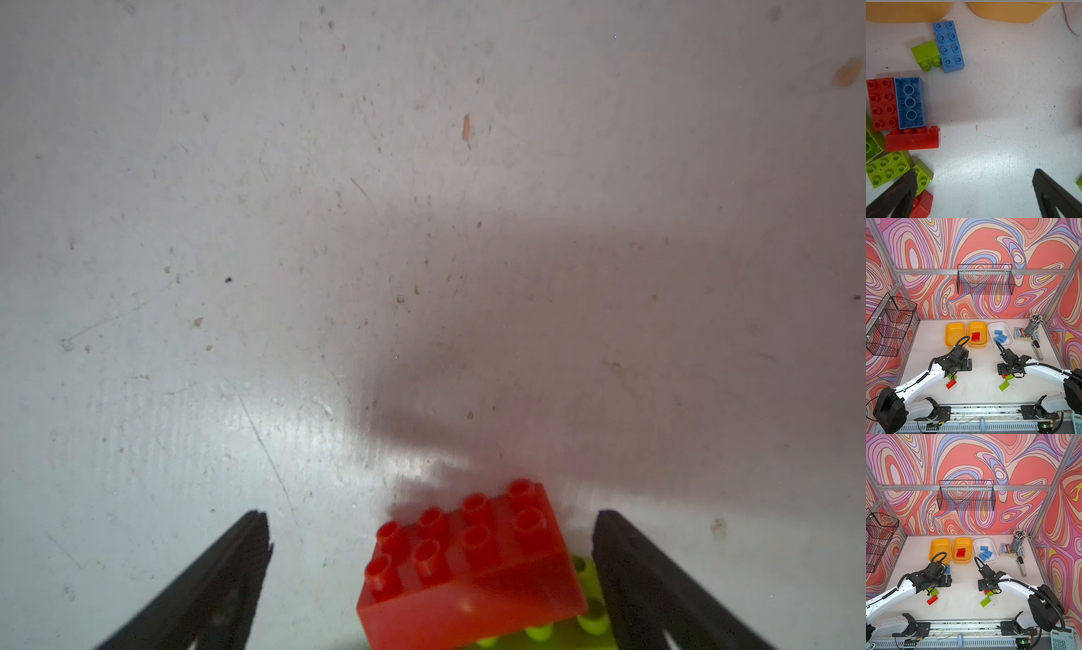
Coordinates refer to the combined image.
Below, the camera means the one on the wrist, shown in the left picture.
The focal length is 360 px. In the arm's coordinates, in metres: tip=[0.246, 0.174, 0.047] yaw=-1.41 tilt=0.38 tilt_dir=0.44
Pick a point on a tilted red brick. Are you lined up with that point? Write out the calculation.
Tilted red brick: pixel (467, 585)
Going straight down, the gripper lands at: (433, 460)
Error right in the image ≈ 0.013 m
Error up in the image ≈ -0.019 m
Image right, in the arm's axes = (cos(yaw), sin(yaw)) = (cos(-1.41), sin(-1.41)) = (0.160, -0.987)
Image up, in the arm's axes = (-sin(yaw), cos(yaw)) = (0.987, 0.160)
Move = error right × image right + error up × image up = 0.013 × (0.160, -0.987) + (-0.019) × (0.987, 0.160) = (-0.017, -0.016) m
New position = tip + move = (0.246, 0.174) + (-0.017, -0.016) = (0.229, 0.158) m
Distance to move = √((-0.017)² + (-0.016)²) = 0.023 m
Lined up (within 0.02 m)? 0.023 ≥ 0.02, so no
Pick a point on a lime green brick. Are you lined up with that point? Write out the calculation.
Lime green brick: pixel (591, 621)
Going straight down, the gripper lands at: (433, 460)
Error right in the image ≈ 0.048 m
Error up in the image ≈ -0.030 m
Image right, in the arm's axes = (cos(yaw), sin(yaw)) = (cos(-1.41), sin(-1.41)) = (0.160, -0.987)
Image up, in the arm's axes = (-sin(yaw), cos(yaw)) = (0.987, 0.160)
Move = error right × image right + error up × image up = 0.048 × (0.160, -0.987) + (-0.030) × (0.987, 0.160) = (-0.022, -0.052) m
New position = tip + move = (0.246, 0.174) + (-0.022, -0.052) = (0.224, 0.122) m
Distance to move = √((-0.022)² + (-0.052)²) = 0.056 m
Lined up (within 0.02 m)? 0.056 ≥ 0.02, so no
